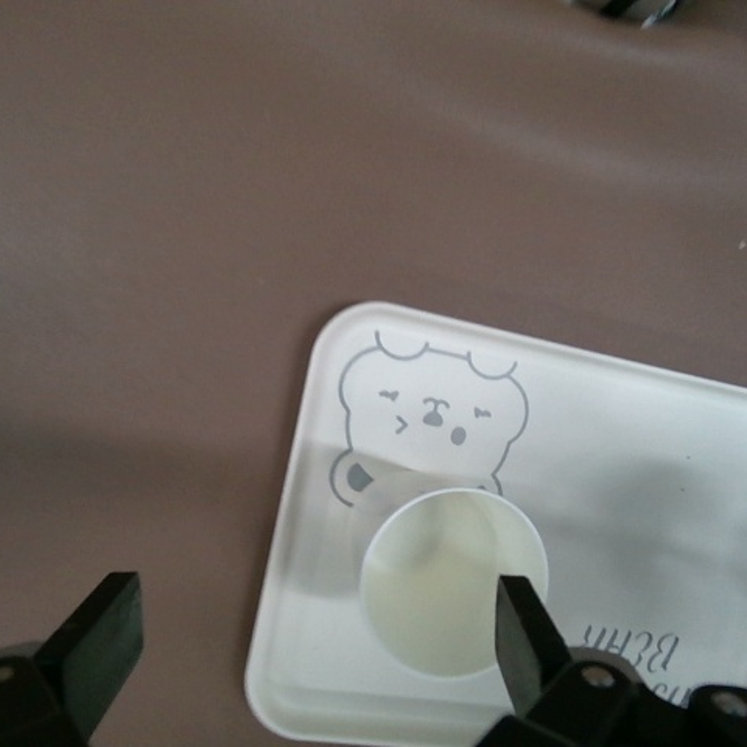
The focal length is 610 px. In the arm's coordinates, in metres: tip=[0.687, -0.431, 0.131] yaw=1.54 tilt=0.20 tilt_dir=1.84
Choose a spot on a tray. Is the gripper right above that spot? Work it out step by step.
Tray: pixel (668, 486)
Spot straight below the gripper: (283, 501)
Error right in the image ~ 0.215 m
Error up in the image ~ -0.006 m (as if seen from straight overhead; perspective puts the point's pixel above the landing spot)
Image right, in the arm's axes = (cos(yaw), sin(yaw)) = (cos(1.54), sin(1.54)) = (0.031, 1.000)
Image up, in the arm's axes = (-sin(yaw), cos(yaw)) = (-1.000, 0.031)
Move = error right * image right + error up * image up = 0.215 * (0.031, 1.000) + (-0.006) * (-1.000, 0.031) = (0.013, 0.215) m
Target = tip + move = (0.687, -0.431) + (0.013, 0.215) = (0.700, -0.216) m
Length of the move = sqrt(0.013**2 + 0.215**2) = 0.215 m
Lined up (within 0.02 m)? 0.215 >= 0.02, so no
